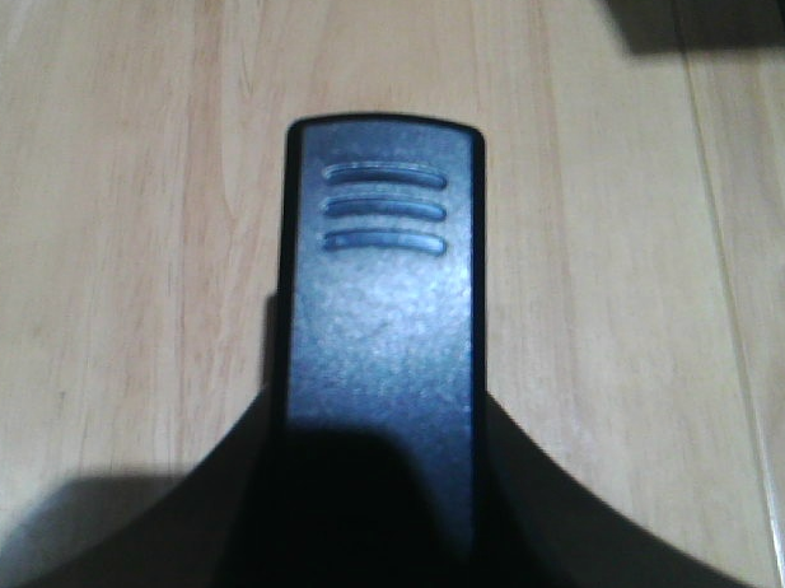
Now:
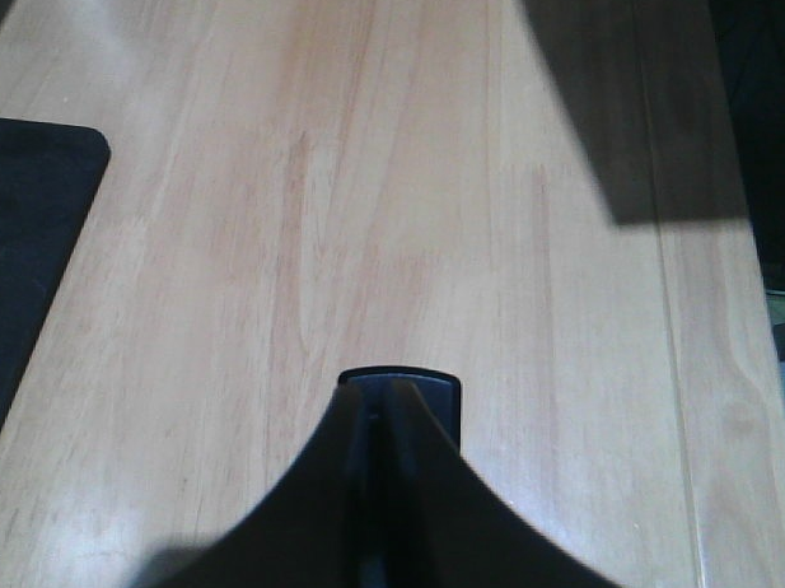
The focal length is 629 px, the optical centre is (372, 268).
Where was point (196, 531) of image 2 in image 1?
[81, 462]
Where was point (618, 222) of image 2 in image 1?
[636, 52]
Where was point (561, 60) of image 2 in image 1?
out of view
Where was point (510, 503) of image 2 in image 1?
[517, 401]
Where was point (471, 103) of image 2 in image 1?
out of view
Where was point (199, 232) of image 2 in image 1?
[76, 65]
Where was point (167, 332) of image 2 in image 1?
[33, 198]
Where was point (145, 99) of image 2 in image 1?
out of view
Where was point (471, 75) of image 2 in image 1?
out of view
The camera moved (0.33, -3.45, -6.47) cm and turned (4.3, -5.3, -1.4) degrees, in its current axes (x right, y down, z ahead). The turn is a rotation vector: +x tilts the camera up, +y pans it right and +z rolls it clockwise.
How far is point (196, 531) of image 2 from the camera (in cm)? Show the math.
Match in image 1: (81, 462)
Lens distortion: small
With the camera's turn undone = (81, 462) rotated by (-4.3, 5.3, 1.4) degrees = (138, 500)
Disparity in x = 138 - 196 = -58 px
Pixels from centre = 138 - 372 = -234 px
Depth = (focal length · move right - pixels from centre · move ahead) / disparity = (629 · 0.33 - (-234) · (-6.47)) / (-58) = (207.57 - 1513.98) / (-58) = -1306.41 / (-58) = 22.5 cm
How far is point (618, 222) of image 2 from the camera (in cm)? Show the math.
Match in image 1: (636, 52)
Lens distortion: small
With the camera's turn undone = (636, 52) rotated by (-4.3, 5.3, 1.4) degrees = (705, 103)
Disparity in y = 103 - 222 = -119 px
Pixels from centre = 103 - 268 = -165 px
Depth = (focal length · move down - pixels from centre · move ahead) / disparity = (629 · (-3.45) - (-165) · (-6.47)) / (-119) = (-2170.05 - 1067.55) / (-119) = -3237.6 / (-119) = 27.2 cm
